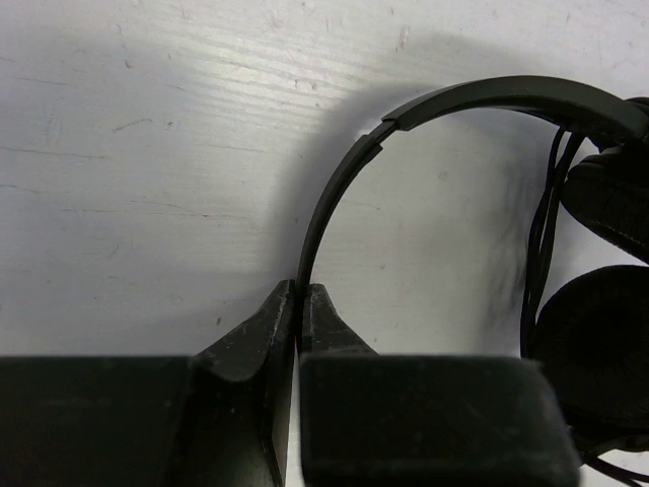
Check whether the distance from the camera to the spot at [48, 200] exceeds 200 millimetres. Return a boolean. false
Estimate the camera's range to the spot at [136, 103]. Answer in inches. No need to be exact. 5 inches
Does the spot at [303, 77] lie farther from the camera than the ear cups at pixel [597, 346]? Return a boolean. false
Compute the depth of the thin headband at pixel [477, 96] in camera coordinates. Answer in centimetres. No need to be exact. 11 centimetres
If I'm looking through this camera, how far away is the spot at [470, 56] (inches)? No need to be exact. 6 inches
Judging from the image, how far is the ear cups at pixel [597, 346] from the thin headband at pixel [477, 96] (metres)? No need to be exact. 0.11 metres
